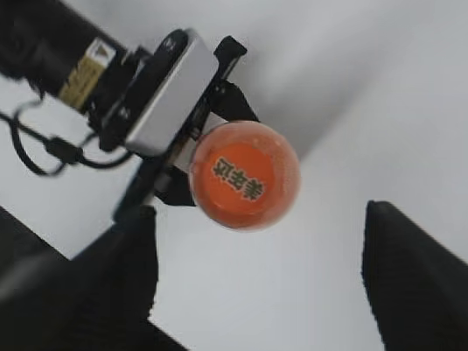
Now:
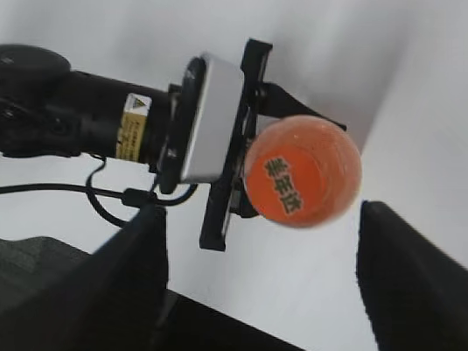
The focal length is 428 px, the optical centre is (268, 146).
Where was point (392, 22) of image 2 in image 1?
[356, 71]
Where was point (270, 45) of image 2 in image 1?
[245, 50]
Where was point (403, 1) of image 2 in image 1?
[371, 57]
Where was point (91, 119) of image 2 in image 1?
[47, 49]
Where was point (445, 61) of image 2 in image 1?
[387, 123]
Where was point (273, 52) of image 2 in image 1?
[243, 58]
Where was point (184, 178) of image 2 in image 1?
[128, 141]
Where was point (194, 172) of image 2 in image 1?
[141, 140]
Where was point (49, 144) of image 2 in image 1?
out of view
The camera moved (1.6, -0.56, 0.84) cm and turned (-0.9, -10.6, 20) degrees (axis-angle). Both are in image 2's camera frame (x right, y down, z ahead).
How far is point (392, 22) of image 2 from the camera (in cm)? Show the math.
In image 1: (356, 71)
Lens distortion: small
Corrected for the turn = (356, 71) rotated by (0.9, 10.6, -20) degrees = (407, 19)
Shift in x = 407 - 392 = 15 px
Pixels from centre = 407 - 268 = 139 px
Depth = (focal length * move right - pixels from centre * move ahead) / shift = (428 * 1.6 - 139 * 0.84) / 15 = (684.8 - 116.76) / 15 = 568.04 / 15 = 37.9 cm
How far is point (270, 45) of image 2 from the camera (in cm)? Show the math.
In image 1: (245, 50)
Lens distortion: small
Corrected for the turn = (245, 50) rotated by (0.9, 10.6, -20) degrees = (290, 43)
Shift in x = 290 - 270 = 20 px
Pixels from centre = 290 - 268 = 22 px
Depth = (focal length * move right - pixels from centre * move ahead) / shift = (428 * 1.6 - 22 * 0.84) / 20 = (684.8 - 18.48) / 20 = 666.32 / 20 = 33.3 cm
